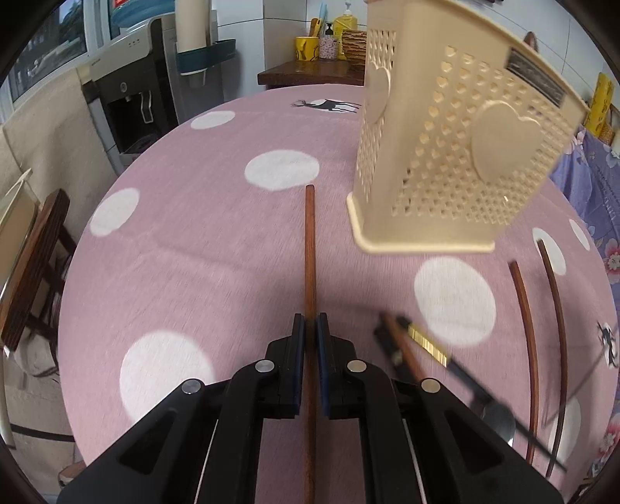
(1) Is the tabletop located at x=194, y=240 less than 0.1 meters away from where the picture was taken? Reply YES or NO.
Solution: NO
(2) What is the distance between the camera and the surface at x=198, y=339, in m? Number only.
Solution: 0.122
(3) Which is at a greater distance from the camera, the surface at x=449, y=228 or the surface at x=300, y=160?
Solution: surface at x=300, y=160
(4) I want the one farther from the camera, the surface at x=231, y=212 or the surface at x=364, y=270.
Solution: surface at x=231, y=212
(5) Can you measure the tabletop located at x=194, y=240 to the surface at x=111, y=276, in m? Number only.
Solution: 0.081
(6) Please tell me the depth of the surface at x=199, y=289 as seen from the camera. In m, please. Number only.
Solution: 0.140
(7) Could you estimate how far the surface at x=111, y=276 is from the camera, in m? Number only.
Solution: 0.141
